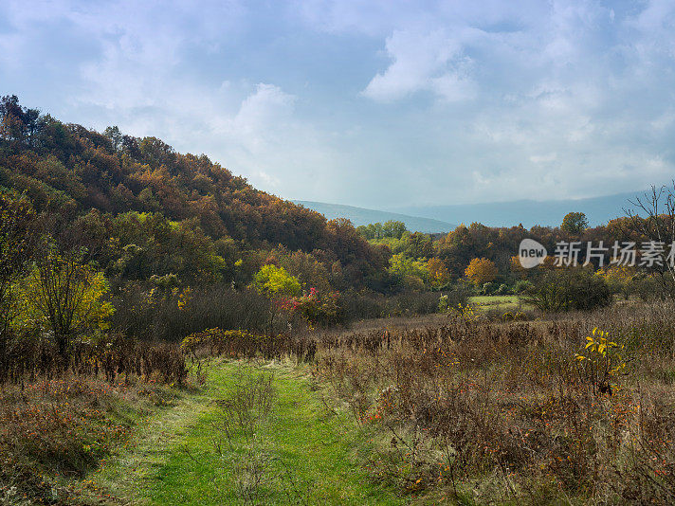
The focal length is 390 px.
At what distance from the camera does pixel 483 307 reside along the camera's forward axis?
128ft

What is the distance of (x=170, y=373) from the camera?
31.7 ft

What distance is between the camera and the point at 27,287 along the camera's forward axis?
11045 millimetres

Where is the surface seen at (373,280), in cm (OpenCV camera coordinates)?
(658, 498, 7170)

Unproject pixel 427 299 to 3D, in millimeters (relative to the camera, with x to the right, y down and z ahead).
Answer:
(10521, 5508, 45527)

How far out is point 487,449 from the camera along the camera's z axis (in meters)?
4.07

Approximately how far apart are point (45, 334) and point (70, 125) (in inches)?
3041

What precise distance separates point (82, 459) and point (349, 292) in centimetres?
4752

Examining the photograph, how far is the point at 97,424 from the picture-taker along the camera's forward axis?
6017 mm

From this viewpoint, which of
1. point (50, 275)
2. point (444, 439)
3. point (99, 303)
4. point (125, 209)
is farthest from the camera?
point (125, 209)

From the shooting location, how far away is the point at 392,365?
359 inches

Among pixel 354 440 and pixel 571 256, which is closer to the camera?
pixel 354 440

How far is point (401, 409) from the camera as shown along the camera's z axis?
6.07 m

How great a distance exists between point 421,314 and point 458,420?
3747 centimetres

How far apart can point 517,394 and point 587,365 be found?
156cm

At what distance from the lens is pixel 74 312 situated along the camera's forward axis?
11698mm

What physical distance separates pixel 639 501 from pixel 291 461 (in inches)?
157

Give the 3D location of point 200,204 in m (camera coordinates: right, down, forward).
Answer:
(-22.18, -7.91, 64.31)

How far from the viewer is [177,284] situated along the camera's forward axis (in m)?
34.1

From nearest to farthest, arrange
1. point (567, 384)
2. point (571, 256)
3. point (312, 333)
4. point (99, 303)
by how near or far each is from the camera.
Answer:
point (567, 384) → point (99, 303) → point (312, 333) → point (571, 256)

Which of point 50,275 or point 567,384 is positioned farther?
point 50,275

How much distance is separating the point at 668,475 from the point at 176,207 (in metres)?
66.1

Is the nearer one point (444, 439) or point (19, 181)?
point (444, 439)
